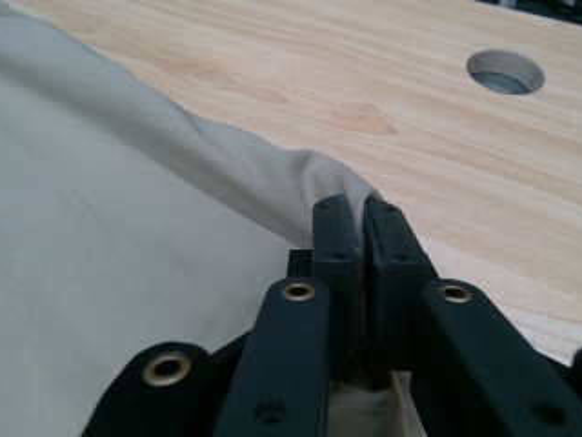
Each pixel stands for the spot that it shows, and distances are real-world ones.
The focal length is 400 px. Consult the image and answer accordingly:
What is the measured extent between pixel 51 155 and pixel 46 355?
0.301 ft

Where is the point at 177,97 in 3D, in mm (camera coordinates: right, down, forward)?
(-68, -73, 245)

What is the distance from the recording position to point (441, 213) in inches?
7.28

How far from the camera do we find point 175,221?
16.5 centimetres

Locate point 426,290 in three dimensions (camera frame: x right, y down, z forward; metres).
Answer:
(0.025, 0.013, 0.071)

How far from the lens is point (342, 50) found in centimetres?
26.9

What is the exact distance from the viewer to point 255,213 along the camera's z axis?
15.8 cm

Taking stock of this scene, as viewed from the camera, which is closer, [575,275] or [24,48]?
[575,275]

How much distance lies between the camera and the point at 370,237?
0.307ft

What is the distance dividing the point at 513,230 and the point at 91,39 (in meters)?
0.299

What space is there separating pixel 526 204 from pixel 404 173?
0.200ft

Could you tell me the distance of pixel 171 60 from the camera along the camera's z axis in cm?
26.9

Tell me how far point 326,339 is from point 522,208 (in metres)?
0.166

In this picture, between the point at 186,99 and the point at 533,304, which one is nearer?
the point at 533,304

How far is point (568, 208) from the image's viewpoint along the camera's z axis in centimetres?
18.3

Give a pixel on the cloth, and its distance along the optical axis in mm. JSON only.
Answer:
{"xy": [91, 226], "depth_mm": 170}

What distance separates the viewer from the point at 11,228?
0.562ft

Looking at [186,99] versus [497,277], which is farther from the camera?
[186,99]
